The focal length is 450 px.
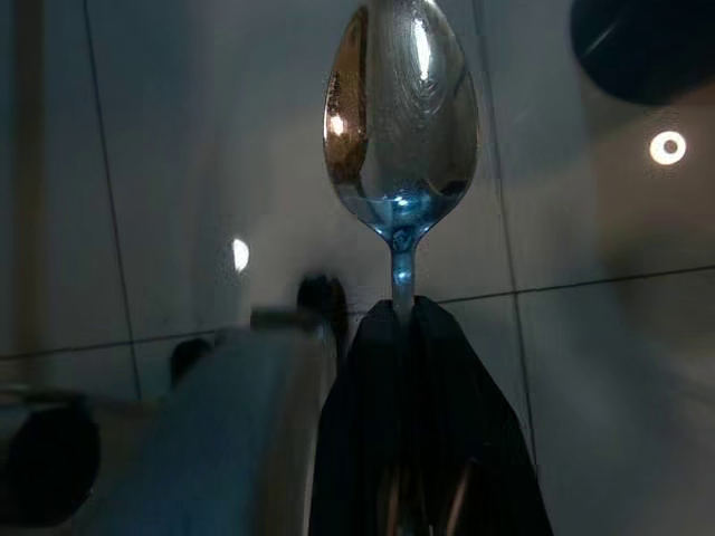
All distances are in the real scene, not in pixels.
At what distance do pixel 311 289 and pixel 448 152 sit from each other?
22.00 inches

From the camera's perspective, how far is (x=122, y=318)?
69.7 cm

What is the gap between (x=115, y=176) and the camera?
0.714 metres

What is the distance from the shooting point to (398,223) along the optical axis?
0.122m

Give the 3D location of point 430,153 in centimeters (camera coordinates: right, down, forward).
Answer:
(1.9, -2.8, 11.6)

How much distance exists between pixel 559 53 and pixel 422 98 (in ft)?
2.213

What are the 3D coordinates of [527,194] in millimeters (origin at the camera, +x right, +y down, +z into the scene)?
(249, -100, 663)

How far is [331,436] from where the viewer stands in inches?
2.78

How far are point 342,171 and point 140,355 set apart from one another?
67.5cm

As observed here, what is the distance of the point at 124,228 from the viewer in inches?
27.71

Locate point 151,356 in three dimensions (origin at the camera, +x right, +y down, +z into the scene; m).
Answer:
(-0.316, 0.144, 0.686)

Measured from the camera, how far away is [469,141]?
0.125 metres

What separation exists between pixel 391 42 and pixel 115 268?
0.709 m

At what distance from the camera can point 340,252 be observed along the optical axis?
2.176ft

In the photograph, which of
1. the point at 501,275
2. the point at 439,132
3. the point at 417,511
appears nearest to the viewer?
the point at 417,511

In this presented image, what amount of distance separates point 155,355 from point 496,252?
53.4cm

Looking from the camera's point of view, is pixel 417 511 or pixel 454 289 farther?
pixel 454 289

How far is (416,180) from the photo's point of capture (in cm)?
11.8

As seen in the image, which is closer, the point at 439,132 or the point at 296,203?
the point at 439,132

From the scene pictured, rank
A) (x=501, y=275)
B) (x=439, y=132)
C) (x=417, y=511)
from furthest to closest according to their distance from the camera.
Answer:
(x=501, y=275) → (x=439, y=132) → (x=417, y=511)

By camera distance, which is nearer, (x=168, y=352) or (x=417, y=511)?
(x=417, y=511)

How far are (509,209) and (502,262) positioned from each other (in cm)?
8.0

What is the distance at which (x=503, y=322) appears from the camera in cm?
65.9
